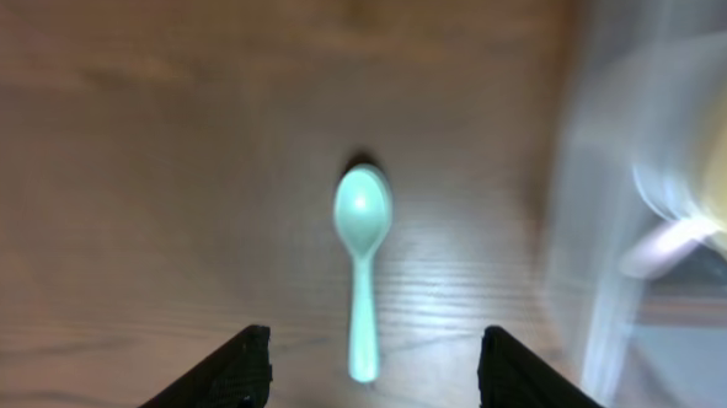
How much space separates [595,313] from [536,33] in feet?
0.604

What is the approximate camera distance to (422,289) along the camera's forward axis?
26.5 centimetres

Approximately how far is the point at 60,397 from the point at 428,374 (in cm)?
29.2

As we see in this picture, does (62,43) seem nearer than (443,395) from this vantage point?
Yes

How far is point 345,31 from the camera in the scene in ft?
0.704

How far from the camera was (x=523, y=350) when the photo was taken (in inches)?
3.03

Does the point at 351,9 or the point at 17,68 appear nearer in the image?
the point at 351,9

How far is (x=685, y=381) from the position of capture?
0.278 metres

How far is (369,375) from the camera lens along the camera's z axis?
0.282 meters

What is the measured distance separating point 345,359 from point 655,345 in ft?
0.707

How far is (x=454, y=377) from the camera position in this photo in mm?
289

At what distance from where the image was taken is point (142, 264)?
271 millimetres

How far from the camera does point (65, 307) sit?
28.7 cm

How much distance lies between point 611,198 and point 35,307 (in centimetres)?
39.8

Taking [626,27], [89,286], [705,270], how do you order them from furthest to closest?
[89,286] > [705,270] > [626,27]

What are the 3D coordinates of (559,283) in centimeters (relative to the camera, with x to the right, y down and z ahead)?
(12.8, 5.2, 25.8)

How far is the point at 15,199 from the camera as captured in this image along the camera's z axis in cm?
26.0

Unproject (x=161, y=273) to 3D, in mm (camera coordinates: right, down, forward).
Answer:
(-137, 47, 272)

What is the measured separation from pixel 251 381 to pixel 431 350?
21.9 centimetres

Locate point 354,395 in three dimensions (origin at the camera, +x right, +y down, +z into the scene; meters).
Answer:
(-0.006, 0.144, 0.299)

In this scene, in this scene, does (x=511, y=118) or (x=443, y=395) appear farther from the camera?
(x=443, y=395)

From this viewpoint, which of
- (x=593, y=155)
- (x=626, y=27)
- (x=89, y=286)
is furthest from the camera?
(x=89, y=286)

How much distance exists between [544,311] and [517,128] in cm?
12.7
